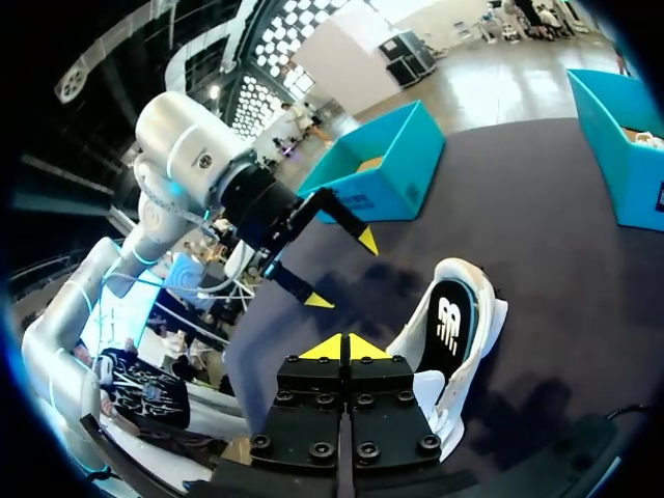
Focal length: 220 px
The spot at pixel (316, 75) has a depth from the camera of 14.6 feet.
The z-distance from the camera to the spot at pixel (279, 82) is 16.9 feet.
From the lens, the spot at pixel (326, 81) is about 15.0 feet away.
